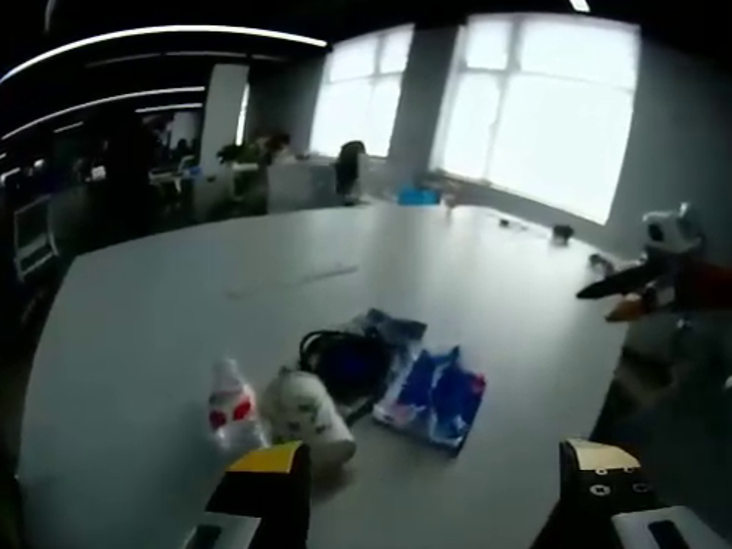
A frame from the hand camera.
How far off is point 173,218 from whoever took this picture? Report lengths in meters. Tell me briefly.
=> Looks like 3.74 meters.
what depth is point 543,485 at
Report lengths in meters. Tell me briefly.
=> 0.23 meters or so.
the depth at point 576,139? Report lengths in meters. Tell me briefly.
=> 1.86 meters.
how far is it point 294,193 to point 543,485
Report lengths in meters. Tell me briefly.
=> Roughly 1.80 meters in a straight line.
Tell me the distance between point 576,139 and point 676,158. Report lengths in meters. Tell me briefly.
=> My estimate is 0.80 meters.
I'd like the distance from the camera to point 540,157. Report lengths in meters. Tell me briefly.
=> 2.12 meters, roughly.
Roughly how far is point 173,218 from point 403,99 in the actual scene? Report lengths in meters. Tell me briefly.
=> Around 3.26 meters, point to point.
